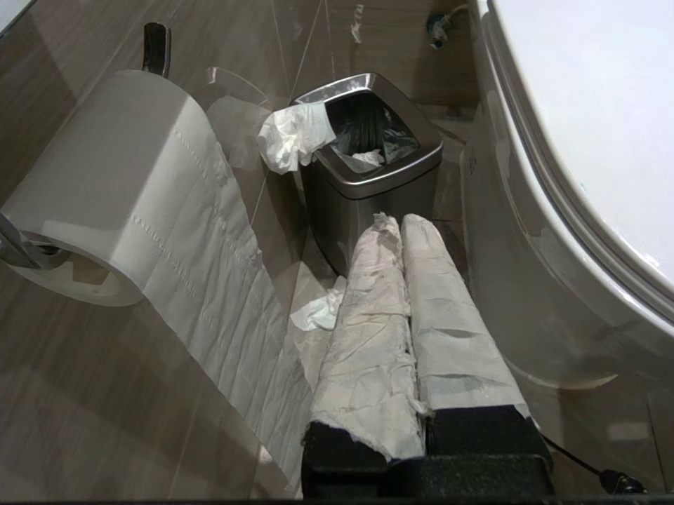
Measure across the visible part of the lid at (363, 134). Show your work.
Physical size: about 17.1 cm
Edges: (320, 149), (423, 115)
Size in pixels = sqrt((423 - 320)^2 + (149 - 115)^2) = 108 px
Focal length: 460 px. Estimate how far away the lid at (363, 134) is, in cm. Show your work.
Depth = focal length * physical size / size in pixels = 460 * 17.1 / 108 = 72.8 cm
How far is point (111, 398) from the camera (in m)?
0.337
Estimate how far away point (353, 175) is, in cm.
65.2
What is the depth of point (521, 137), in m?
0.481
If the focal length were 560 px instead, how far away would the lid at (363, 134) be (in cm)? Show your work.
Depth = focal length * physical size / size in pixels = 560 * 17.1 / 108 = 88.7 cm
